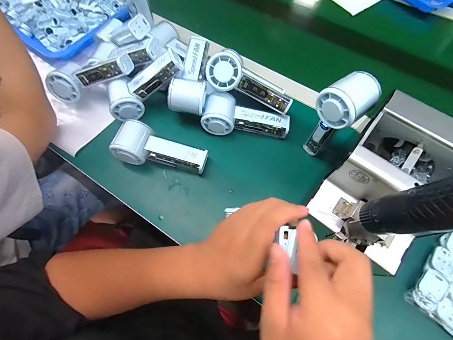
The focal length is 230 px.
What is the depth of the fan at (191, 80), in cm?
42.7
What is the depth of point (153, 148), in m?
0.370
